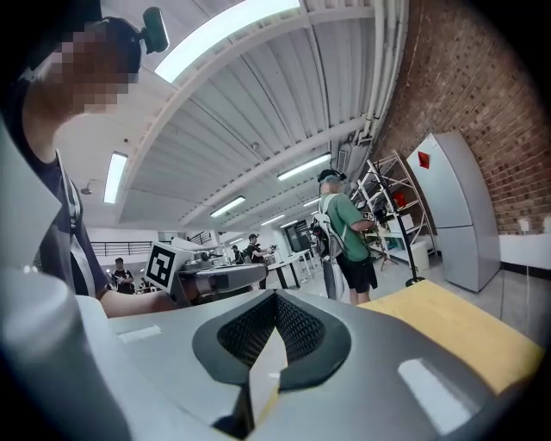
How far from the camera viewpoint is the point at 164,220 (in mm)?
3325

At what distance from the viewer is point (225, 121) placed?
147.7cm

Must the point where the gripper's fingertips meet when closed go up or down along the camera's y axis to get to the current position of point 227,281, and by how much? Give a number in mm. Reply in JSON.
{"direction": "down", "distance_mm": 27}

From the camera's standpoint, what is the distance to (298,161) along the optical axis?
9.852 feet

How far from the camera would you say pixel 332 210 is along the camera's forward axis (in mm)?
1054

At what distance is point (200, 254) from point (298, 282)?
3.460 metres

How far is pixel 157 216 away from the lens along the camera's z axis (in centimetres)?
298.2

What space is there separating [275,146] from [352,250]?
2272 millimetres

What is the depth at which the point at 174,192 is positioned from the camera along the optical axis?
2.466 meters

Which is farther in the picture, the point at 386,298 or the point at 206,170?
the point at 206,170

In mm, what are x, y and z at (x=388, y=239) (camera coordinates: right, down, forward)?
(3011, 399, 2814)

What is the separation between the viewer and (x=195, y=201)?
3.203 m

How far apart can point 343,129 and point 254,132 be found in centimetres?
169.1

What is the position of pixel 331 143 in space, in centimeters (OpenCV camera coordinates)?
(127.1, -186.5, 256.6)

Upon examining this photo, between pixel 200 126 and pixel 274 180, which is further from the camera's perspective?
pixel 274 180

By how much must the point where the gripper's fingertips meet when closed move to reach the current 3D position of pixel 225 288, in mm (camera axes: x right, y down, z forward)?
(-65, 38, 61)

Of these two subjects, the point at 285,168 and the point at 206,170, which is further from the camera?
the point at 285,168

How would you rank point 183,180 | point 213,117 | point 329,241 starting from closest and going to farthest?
point 329,241 < point 213,117 < point 183,180

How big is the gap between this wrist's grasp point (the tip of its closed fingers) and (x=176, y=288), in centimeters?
14.2

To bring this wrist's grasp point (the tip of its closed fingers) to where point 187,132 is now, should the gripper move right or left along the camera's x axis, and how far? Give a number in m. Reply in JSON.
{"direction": "left", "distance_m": 1.228}

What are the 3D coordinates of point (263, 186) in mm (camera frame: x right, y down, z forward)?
(-335, -1111, 3674)

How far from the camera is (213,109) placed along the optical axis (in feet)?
4.114

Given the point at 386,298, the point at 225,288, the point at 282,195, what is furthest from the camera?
the point at 282,195

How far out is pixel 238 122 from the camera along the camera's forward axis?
158.2 centimetres

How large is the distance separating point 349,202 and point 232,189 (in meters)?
2.703

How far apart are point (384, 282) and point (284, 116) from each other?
10.270ft

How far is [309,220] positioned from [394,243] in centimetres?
347.0
